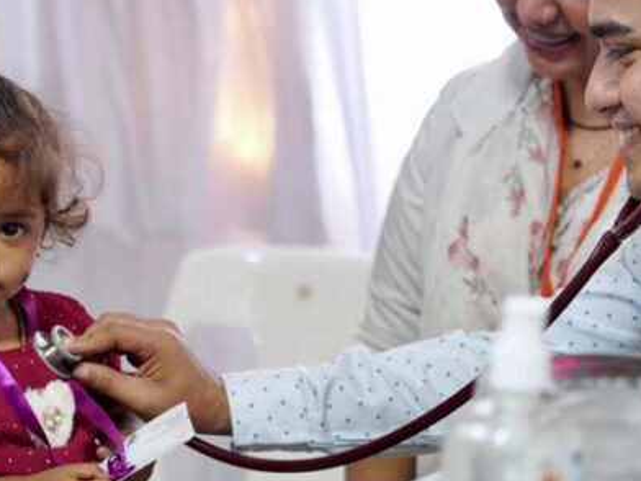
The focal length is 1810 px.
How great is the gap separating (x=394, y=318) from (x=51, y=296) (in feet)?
2.71

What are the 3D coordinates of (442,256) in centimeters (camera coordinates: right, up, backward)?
(18, -2, -270)

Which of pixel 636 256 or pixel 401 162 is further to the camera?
pixel 401 162

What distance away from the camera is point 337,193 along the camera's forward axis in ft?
11.5

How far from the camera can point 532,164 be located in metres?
2.68

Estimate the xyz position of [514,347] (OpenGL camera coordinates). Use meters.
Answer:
(0.12, -0.07, -1.11)

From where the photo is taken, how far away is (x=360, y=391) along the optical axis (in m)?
2.06

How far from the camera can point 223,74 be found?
11.8 ft

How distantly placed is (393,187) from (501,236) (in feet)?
1.65

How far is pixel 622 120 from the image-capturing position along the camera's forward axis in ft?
6.23

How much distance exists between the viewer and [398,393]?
206 cm

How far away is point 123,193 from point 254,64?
39 centimetres

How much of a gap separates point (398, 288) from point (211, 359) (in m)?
0.54

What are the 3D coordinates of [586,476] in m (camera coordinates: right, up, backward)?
(0.18, -0.16, -1.23)

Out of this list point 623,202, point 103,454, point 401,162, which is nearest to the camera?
point 103,454

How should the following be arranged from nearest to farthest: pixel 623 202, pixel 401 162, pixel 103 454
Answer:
pixel 103 454, pixel 623 202, pixel 401 162

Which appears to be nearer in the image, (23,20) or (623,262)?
(623,262)

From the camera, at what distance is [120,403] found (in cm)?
199

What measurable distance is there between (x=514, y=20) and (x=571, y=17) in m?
0.12

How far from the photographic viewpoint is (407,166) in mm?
2878

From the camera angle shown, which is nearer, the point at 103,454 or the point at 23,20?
the point at 103,454

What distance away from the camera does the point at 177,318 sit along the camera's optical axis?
125 inches

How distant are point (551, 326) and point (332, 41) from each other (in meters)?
1.44
